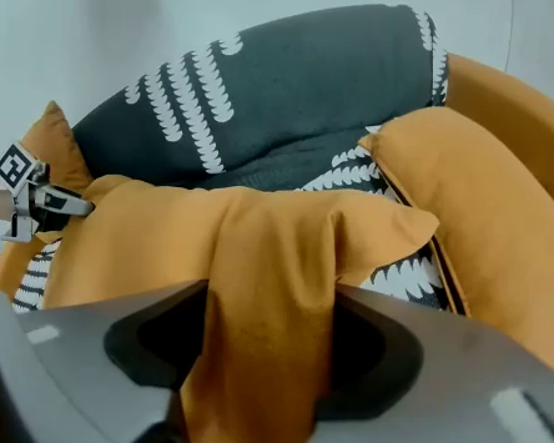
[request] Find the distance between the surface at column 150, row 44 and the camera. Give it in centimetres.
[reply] Looks like 26.4 centimetres.
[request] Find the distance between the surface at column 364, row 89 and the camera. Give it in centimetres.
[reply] Looks like 32.7 centimetres.
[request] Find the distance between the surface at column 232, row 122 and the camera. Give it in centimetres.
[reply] Looks like 36.5 centimetres.
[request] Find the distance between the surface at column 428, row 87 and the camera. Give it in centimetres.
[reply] Looks like 31.2 centimetres.
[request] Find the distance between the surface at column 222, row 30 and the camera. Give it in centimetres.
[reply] Looks like 27.7 centimetres.
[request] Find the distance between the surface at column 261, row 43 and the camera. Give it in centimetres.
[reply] Looks like 27.2 centimetres.
